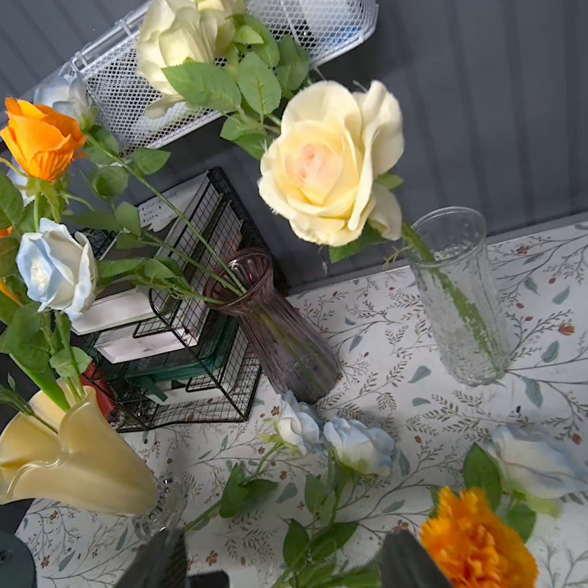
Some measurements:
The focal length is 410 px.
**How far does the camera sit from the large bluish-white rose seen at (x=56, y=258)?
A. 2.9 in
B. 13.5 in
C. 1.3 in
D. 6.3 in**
B

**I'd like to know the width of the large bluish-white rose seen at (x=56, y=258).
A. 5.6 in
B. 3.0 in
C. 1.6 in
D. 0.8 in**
B

